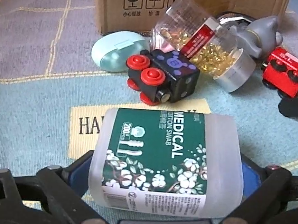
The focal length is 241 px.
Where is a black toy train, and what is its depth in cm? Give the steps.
Pixel: (163, 77)
Opposite edges: (128, 78), (199, 75)
Apparent size = √((199 - 128)² + (78 - 75)²) = 71 px
True size ≈ 6.2 cm
Distance from the camera = focal length · true size / apparent size = 241 · 6.2 / 71 = 21.0 cm
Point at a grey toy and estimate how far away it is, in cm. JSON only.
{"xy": [259, 35], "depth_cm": 24.2}
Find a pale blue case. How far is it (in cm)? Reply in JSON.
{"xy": [119, 49], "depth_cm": 22.5}
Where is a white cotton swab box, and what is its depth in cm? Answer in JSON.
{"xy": [163, 161], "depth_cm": 12.0}
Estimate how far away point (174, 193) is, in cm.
11.0
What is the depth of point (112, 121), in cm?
13.6
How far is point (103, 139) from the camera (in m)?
0.127
